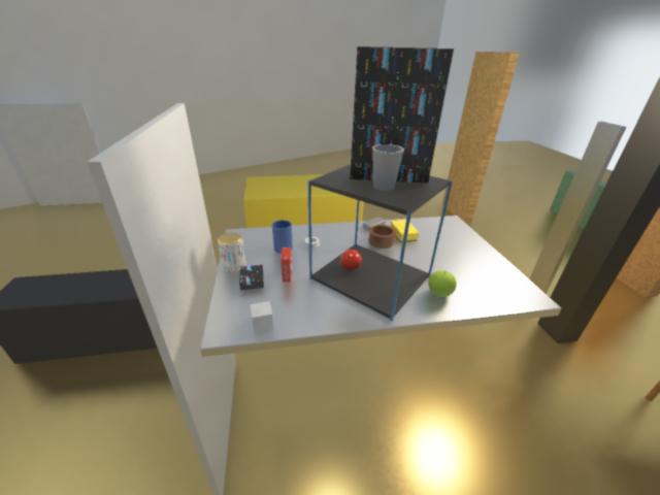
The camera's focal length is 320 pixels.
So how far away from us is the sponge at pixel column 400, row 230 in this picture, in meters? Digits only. 1.22
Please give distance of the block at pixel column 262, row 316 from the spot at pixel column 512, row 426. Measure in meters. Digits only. 1.31
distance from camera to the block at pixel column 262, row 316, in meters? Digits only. 0.80
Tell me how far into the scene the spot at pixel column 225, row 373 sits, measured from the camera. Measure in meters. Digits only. 1.38
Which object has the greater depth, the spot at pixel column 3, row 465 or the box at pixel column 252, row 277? spot at pixel column 3, row 465
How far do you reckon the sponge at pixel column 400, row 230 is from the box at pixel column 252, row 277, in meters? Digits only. 0.58
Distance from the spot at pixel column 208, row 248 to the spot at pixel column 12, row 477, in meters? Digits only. 1.14
